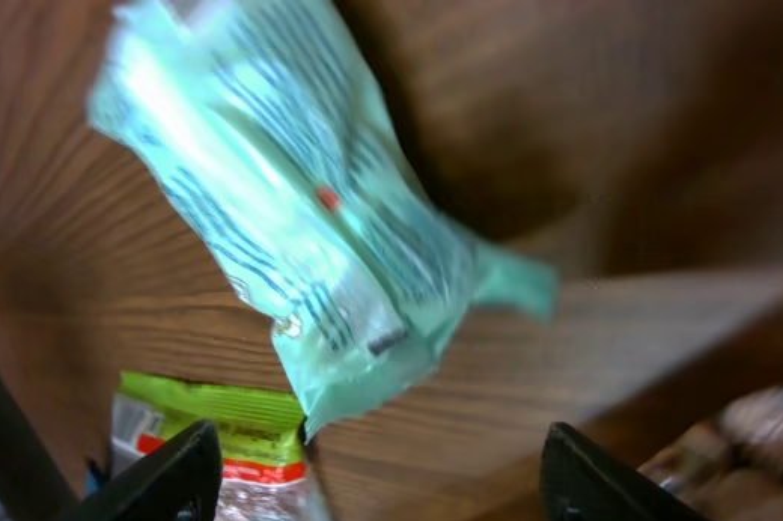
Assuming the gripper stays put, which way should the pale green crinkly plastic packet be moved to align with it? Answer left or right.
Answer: right
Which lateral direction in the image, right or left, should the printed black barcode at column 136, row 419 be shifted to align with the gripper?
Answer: right
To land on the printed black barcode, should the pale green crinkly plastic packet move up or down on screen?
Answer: down
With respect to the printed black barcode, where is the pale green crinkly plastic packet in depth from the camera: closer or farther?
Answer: closer
